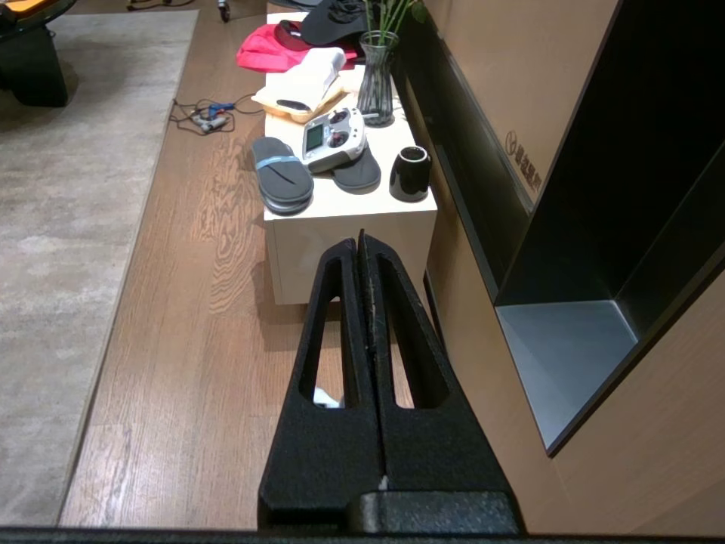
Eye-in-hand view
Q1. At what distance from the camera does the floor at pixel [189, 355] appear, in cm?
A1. approximately 124.9 cm

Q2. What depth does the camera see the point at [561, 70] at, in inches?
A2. approximately 27.7 in

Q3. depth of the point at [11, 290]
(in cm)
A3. approximately 134.2 cm

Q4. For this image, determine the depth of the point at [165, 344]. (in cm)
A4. approximately 126.5 cm

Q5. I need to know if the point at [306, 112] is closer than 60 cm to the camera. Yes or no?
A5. no

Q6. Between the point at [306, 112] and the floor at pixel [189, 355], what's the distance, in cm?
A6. approximately 70.6 cm

